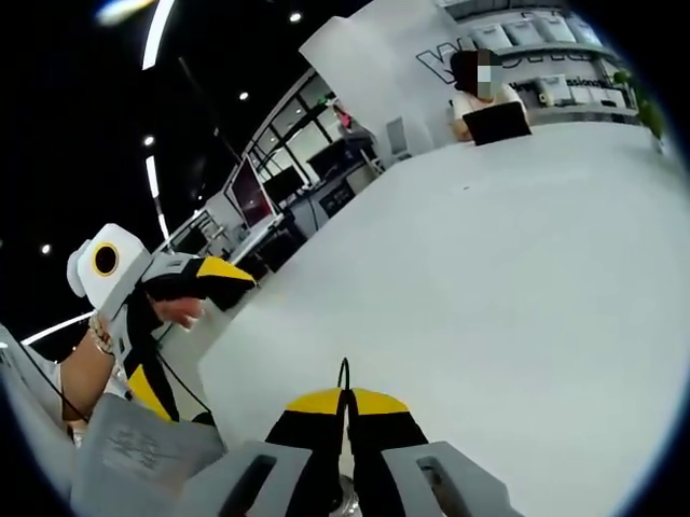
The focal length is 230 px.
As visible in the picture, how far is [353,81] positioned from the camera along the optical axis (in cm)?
177.8

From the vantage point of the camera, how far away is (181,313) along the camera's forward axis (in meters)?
0.20

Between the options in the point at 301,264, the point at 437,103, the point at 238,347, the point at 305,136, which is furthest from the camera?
the point at 305,136

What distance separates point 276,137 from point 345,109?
2184 millimetres

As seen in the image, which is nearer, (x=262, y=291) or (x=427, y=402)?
(x=427, y=402)

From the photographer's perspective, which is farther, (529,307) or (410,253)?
(410,253)

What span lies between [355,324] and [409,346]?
85 millimetres

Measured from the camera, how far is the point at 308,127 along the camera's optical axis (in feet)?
10.71

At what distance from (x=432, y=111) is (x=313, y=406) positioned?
2554 millimetres

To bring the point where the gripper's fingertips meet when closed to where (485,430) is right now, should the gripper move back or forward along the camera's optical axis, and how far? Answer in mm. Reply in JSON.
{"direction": "back", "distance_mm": 20}

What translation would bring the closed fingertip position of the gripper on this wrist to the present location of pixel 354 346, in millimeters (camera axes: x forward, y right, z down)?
(120, 4, 16)

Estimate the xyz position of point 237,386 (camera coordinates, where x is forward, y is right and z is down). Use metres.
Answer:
(0.300, -0.172, 0.173)

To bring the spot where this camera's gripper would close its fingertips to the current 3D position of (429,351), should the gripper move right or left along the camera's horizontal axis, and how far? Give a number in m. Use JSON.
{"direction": "right", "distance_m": 0.070}

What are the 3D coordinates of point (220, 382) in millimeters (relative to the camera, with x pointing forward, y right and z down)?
(336, -230, 194)

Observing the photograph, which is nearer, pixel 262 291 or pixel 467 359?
pixel 467 359

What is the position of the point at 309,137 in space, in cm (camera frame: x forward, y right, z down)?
(338.1, -64.3, -241.2)

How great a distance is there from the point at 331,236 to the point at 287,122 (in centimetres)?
393.1

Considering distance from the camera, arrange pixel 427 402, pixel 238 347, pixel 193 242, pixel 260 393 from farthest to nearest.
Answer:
pixel 193 242, pixel 238 347, pixel 260 393, pixel 427 402

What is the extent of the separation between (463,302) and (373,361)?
0.11 meters

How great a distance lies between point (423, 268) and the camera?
284mm

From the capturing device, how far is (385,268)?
334mm

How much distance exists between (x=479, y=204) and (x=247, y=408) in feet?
1.55

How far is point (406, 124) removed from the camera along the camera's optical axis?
190.7cm

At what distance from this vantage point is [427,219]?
384 millimetres

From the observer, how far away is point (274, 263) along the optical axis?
8.857 feet

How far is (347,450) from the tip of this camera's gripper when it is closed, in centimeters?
8.3

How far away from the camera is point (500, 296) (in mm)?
181
